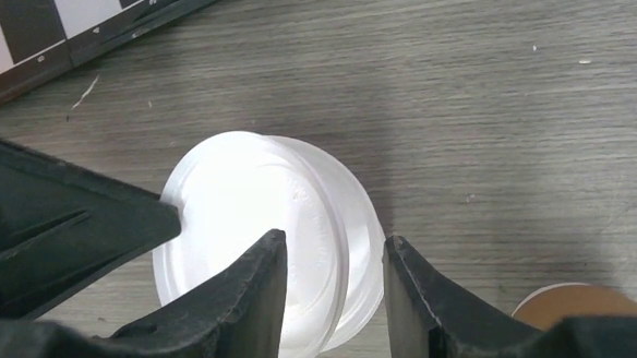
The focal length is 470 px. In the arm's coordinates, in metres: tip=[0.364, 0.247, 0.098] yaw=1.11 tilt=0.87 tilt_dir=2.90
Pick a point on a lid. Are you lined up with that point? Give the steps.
Lid: at (244, 189)
Where the gripper would land, going straight down: (349, 237)
Offset right in the picture ≈ -0.042 m
Offset up in the picture ≈ 0.017 m
Picture right, in the arm's axes = (cos(yaw), sin(yaw)) = (cos(1.11), sin(1.11)) = (0.445, 0.896)
Picture up, in the arm's axes = (-sin(yaw), cos(yaw)) = (-0.896, 0.445)
Move = offset right · picture right + offset up · picture up = -0.042 · (0.445, 0.896) + 0.017 · (-0.896, 0.445) = (-0.034, -0.030) m
Goal = tip + move = (0.364, 0.247) + (-0.034, -0.030) = (0.330, 0.217) m
Distance to move = √((-0.034)² + (-0.030)²) = 0.045 m
Lined up (within 0.02 m)? 0.045 ≥ 0.02, so no
